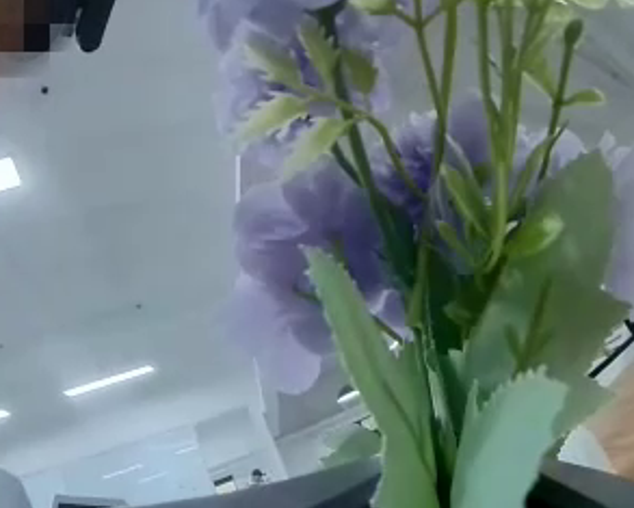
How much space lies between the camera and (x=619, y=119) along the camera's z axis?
11.615 feet

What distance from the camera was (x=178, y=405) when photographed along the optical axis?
187.57 inches

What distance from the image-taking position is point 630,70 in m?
2.682

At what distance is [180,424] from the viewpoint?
4836mm

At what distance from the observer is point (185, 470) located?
14.311 feet

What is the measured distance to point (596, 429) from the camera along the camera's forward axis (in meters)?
0.487
